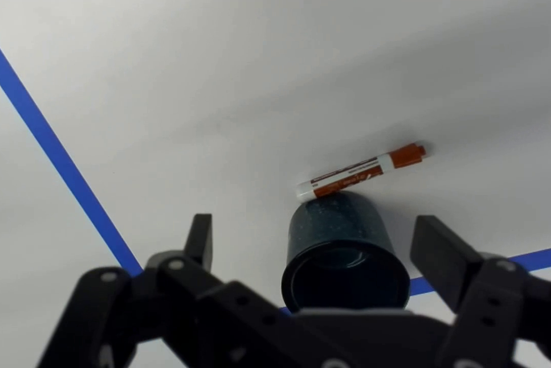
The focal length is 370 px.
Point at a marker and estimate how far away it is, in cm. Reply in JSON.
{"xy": [352, 176], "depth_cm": 34.6}
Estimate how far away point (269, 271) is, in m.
0.421
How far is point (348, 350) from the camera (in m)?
0.083
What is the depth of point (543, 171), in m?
0.330
